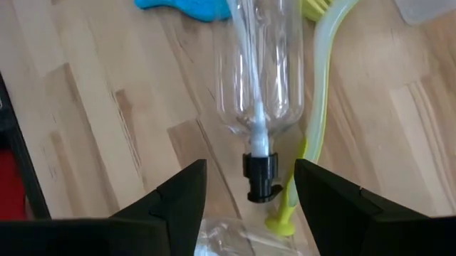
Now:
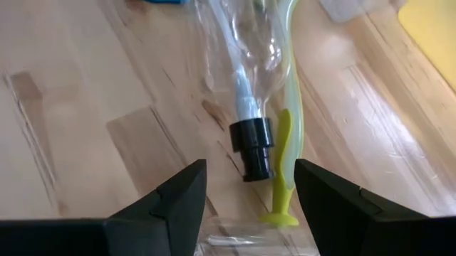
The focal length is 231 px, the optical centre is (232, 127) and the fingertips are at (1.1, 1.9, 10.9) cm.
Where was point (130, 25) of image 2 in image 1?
[184, 46]
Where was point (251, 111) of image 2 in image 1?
[258, 150]
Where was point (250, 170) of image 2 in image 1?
[252, 193]
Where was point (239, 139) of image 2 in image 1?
[247, 170]
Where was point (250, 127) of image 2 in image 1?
[256, 163]
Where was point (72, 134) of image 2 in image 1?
[147, 135]
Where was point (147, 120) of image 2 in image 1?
[193, 129]
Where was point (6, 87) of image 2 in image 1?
[113, 100]
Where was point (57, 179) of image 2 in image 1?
[141, 164]
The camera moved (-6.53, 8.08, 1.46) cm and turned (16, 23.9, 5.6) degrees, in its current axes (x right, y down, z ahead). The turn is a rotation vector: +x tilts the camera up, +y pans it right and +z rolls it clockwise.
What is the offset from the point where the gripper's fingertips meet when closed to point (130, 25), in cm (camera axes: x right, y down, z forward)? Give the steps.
In image 1: (184, 46)
Lens distortion: small
With the camera's turn undone = (184, 46) rotated by (-16, -23.9, -5.6) degrees = (67, 116)
Shift in y = 116 - 25 = 91 px
Pixels from centre = 116 - 127 = -11 px
Depth = (focal length * move down - pixels from centre * move ahead) / shift = (231 * 8.08 - (-11) * 1.46) / 91 = (1866.48 - (-16.06)) / 91 = 1882.54 / 91 = 20.7 cm
Right of the camera ≈ -9.4 cm
Down from the camera ≈ -9.4 cm
From the fingertips = (right, down, depth) - fingertips = (-9.4, -9.4, 20.7) - (1.1, 1.9, 10.9) = (-10.5, -11.3, 9.8) cm
Between the fingers? no
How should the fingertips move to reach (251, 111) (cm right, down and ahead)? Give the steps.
In image 1: (258, 150)
Lens distortion: small
With the camera's turn undone = (258, 150) rotated by (-16, -23.9, -5.6) degrees = (163, 224)
Shift in y = 224 - 111 = 113 px
Pixels from centre = 224 - 127 = 97 px
Depth = (focal length * move down - pixels from centre * move ahead) / shift = (231 * 8.08 - 97 * 1.46) / 113 = (1866.48 - 141.62) / 113 = 1724.86 / 113 = 15.3 cm
Right of the camera = (x - centre x) * depth / focal length = (251 - 232) * 15.3 / 231 = 1.3 cm
Down from the camera = (y - centre y) * depth / focal length = (111 - 127) * 15.3 / 231 = -1.1 cm
From the fingertips = (right, down, depth) - fingertips = (1.3, -1.1, 15.3) - (1.1, 1.9, 10.9) = (0.2, -3.0, 4.4) cm
Between the fingers? no
